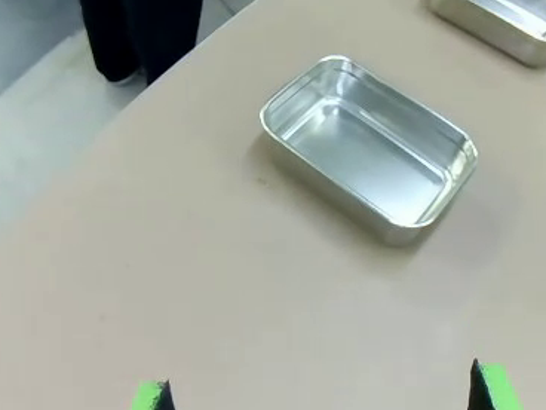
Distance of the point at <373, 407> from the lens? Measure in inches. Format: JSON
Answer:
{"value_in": 16.0}
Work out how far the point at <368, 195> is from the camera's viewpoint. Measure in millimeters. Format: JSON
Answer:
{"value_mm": 505}
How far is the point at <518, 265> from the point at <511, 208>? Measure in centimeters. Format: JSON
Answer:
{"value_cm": 6.3}
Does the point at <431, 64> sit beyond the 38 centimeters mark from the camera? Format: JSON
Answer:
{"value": true}
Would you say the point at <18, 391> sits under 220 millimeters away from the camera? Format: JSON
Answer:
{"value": false}
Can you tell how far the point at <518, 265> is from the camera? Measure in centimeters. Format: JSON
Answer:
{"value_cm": 47.3}
